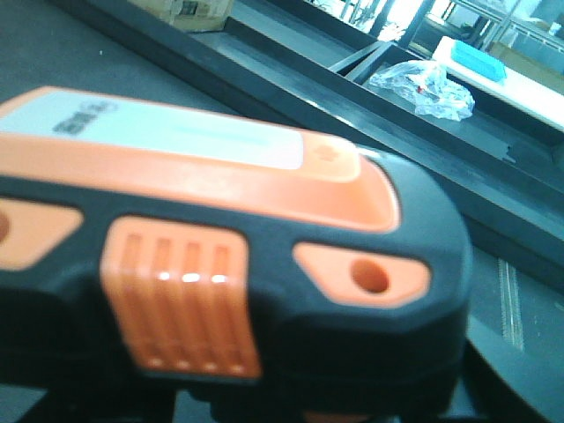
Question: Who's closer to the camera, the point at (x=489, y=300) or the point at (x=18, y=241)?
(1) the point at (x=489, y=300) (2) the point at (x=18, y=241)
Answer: 2

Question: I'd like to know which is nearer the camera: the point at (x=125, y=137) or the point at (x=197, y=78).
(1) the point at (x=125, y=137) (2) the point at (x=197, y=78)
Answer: 1

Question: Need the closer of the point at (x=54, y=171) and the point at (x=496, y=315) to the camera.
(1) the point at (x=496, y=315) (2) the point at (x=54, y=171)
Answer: 2

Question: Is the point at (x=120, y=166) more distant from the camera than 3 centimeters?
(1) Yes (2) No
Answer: 1

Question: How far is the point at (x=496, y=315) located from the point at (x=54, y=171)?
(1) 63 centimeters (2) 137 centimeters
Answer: 1

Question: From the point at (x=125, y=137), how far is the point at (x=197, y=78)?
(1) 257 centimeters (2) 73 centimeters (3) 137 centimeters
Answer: 2

